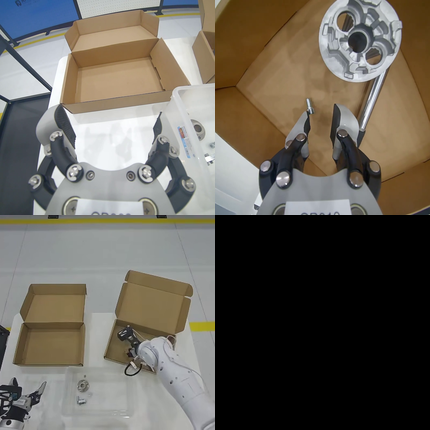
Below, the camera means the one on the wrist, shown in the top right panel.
Next, the distance between the polished chrome shaft at [373, 95] and the small silver hex-head bolt at [309, 106]. Answer: approximately 0.088 metres
what depth is the polished chrome shaft at [373, 95] at Answer: approximately 0.125 metres
How far off is the small silver hex-head bolt at [309, 106] from whoever took this picture? Answer: approximately 0.140 metres
